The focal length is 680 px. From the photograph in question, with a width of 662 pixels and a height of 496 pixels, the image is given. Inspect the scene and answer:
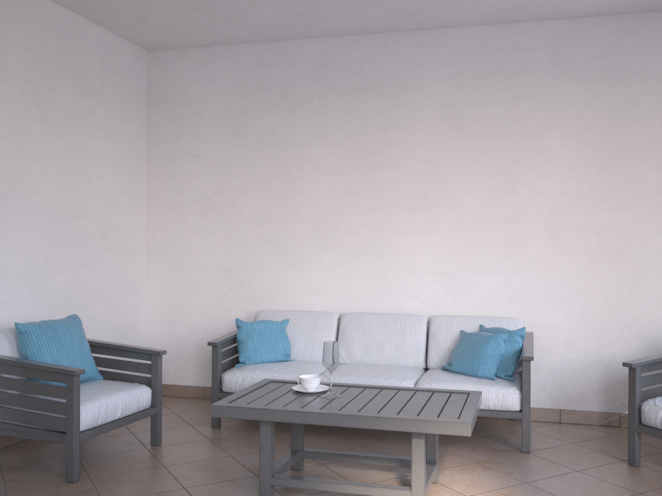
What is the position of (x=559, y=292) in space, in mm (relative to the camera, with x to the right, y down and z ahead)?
(1638, 317, 4846)

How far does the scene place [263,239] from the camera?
549cm

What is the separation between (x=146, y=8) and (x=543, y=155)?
2982 mm

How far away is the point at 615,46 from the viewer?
474 cm

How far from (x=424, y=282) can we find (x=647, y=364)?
1720 mm

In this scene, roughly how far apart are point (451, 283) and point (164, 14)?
285 centimetres

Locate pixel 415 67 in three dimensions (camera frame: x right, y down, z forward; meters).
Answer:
(0.64, -1.36, 5.15)

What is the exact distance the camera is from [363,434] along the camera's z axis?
4557mm

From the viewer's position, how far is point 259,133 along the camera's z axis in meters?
5.51

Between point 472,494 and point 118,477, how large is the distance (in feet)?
6.18

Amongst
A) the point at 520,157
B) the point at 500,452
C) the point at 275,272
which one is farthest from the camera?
the point at 275,272

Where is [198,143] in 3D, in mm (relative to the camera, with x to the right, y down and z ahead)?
(-1089, -865, 5660)

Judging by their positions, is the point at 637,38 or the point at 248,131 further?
the point at 248,131

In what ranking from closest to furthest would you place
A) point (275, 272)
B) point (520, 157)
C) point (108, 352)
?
point (108, 352) → point (520, 157) → point (275, 272)

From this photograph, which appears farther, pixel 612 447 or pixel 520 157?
pixel 520 157

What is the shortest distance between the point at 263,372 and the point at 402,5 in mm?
2670

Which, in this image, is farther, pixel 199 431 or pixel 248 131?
pixel 248 131

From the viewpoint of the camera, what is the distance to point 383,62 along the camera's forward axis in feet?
17.1

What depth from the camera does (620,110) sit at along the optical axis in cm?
473

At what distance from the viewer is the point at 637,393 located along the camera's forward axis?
3855mm

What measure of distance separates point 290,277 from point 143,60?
7.22 feet

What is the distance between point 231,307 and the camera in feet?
18.3

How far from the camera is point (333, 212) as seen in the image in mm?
5329
